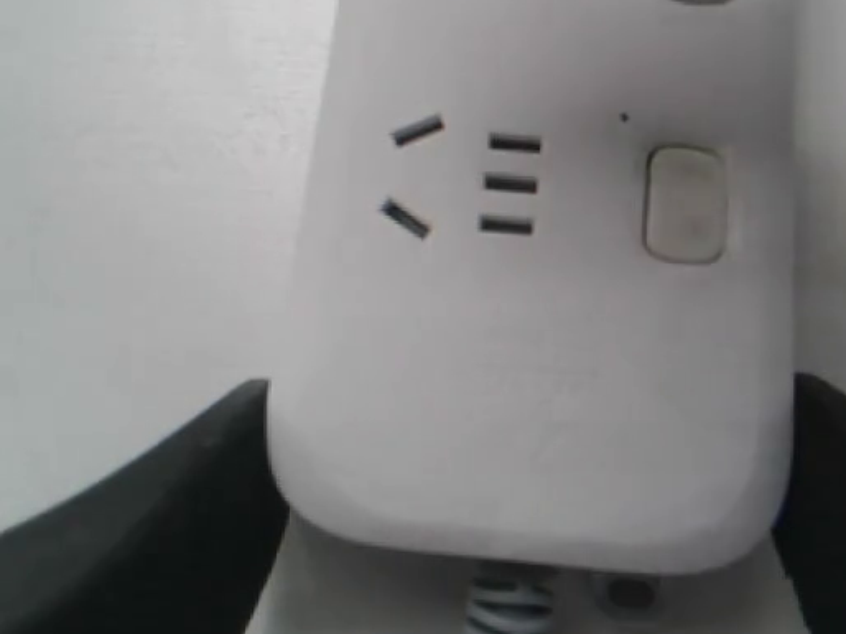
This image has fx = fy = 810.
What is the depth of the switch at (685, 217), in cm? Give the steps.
True span ≈ 1.6 cm
Opposite edges: (685, 147), (685, 262)
Span in pixels = 262 − 147 = 115 px
Distance from the camera = focal length × true span ÷ span in pixels = 810 × 1.6 ÷ 115 = 11.3 cm
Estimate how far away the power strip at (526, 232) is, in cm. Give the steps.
True span ≈ 6.8 cm
Opposite edges: (302, 232), (793, 234)
Span in pixels = √((793 − 302)² + (234 − 232)²) = 491 px
Distance from the camera = focal length × true span ÷ span in pixels = 810 × 6.8 ÷ 491 = 11.2 cm
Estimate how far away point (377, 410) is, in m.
0.103
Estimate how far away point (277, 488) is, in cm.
11.5
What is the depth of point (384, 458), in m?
0.102
